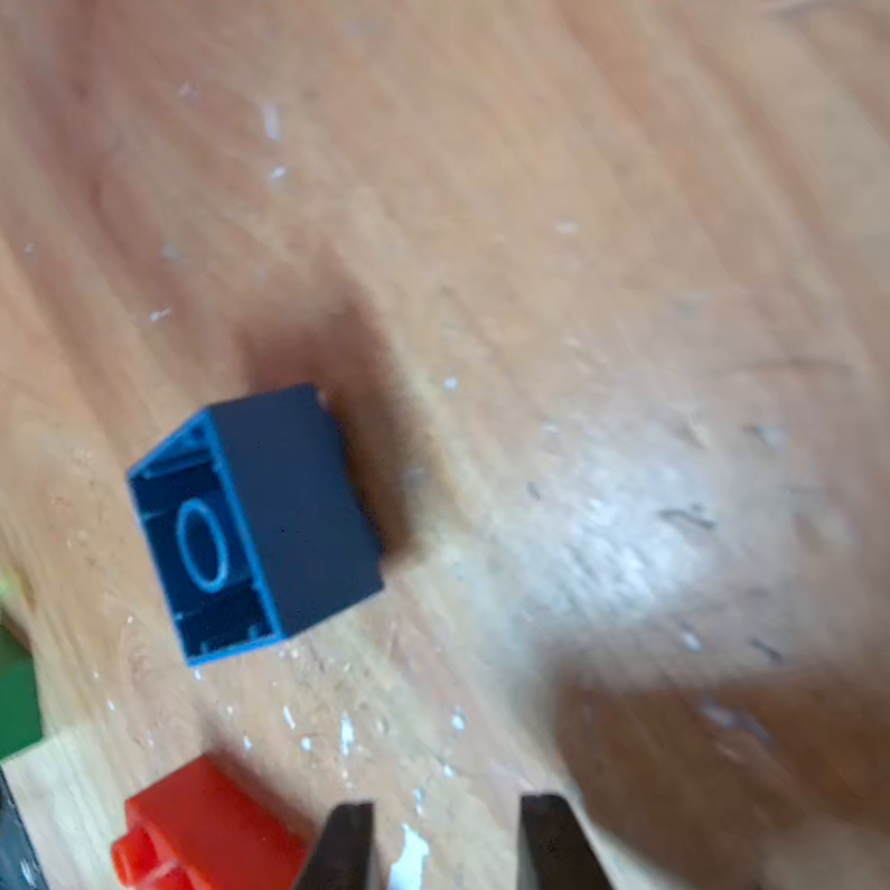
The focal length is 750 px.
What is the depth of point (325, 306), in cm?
12.1
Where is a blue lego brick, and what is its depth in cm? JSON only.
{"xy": [262, 542], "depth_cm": 10.5}
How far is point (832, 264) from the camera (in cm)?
7.0
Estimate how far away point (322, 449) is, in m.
0.118
